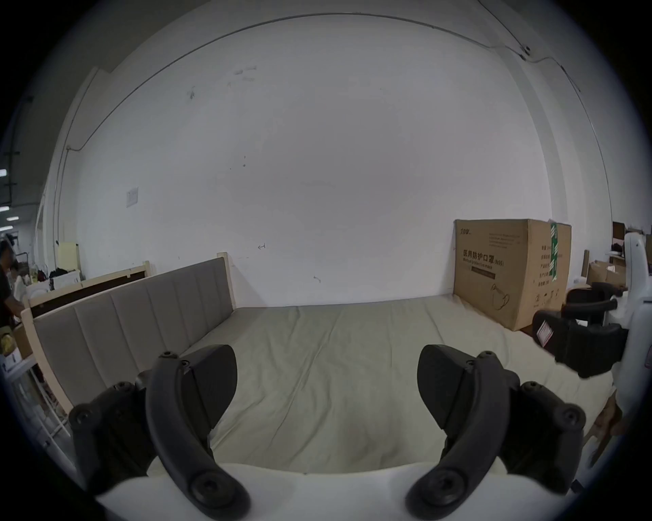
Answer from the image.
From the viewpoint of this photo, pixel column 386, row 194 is 1082 mm away.
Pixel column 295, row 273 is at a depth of 1183 mm.
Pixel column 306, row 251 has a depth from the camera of 1159 mm.
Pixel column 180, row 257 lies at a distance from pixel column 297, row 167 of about 1085 mm.
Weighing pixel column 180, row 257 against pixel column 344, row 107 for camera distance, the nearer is pixel column 344, row 107.
